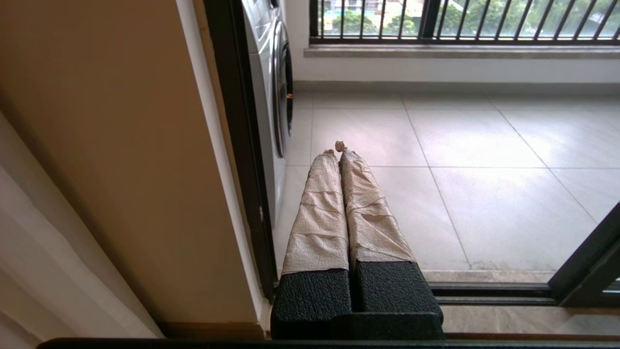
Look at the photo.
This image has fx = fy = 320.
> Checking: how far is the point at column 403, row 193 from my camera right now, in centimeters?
About 134.4 centimeters
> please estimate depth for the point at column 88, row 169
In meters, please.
About 0.541 meters
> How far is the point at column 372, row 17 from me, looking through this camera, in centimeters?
About 188.3 centimeters
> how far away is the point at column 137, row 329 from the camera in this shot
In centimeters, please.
About 71.8 centimeters
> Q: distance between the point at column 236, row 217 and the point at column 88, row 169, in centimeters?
About 28.7 centimeters
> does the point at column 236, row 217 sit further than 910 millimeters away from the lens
No
